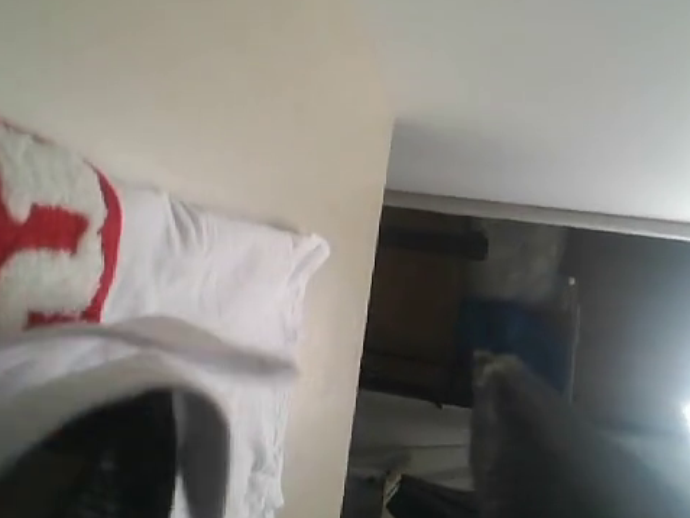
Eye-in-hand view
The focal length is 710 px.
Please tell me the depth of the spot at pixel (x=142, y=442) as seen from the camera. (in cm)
9 centimetres.
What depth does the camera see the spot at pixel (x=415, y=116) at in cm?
102 centimetres.
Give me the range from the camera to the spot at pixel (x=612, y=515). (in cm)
7 centimetres.
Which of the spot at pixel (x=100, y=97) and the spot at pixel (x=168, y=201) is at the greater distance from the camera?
The spot at pixel (x=168, y=201).
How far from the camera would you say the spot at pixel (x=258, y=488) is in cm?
54 centimetres.
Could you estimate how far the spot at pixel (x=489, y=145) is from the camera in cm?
111 centimetres.
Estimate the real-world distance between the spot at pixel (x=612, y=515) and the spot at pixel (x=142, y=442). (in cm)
6 centimetres.
